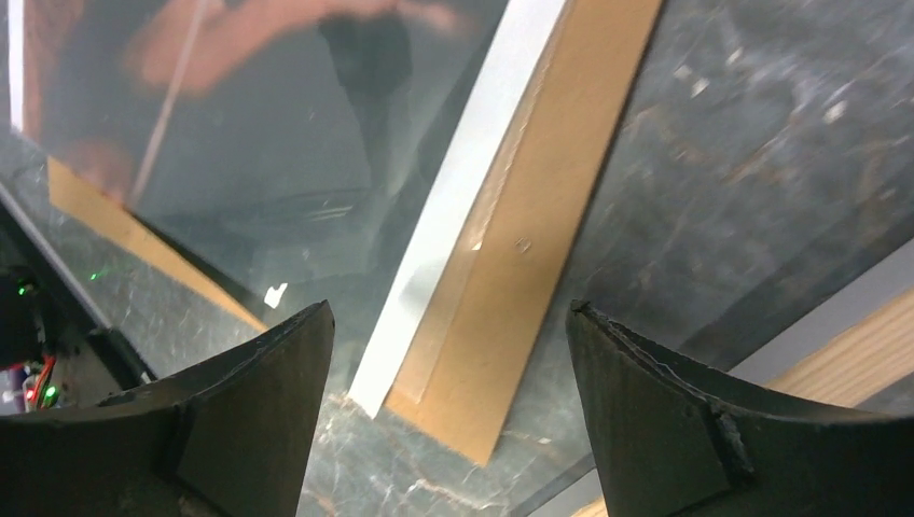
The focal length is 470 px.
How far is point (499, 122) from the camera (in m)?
0.149
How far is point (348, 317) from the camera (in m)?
0.194
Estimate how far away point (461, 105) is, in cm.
15.3
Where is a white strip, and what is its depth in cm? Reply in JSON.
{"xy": [458, 162], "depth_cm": 15.8}
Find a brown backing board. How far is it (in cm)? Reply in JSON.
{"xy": [576, 96], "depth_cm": 13.8}
